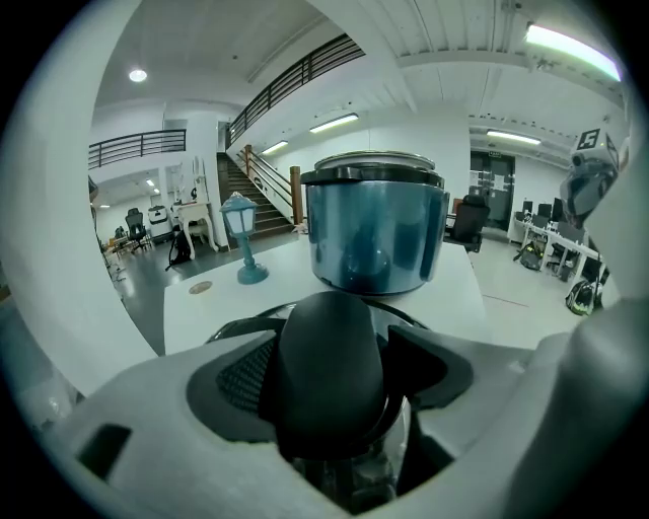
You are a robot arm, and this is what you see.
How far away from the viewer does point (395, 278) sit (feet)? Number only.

0.7

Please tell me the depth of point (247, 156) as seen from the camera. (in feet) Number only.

11.7

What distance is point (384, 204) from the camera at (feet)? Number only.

0.6

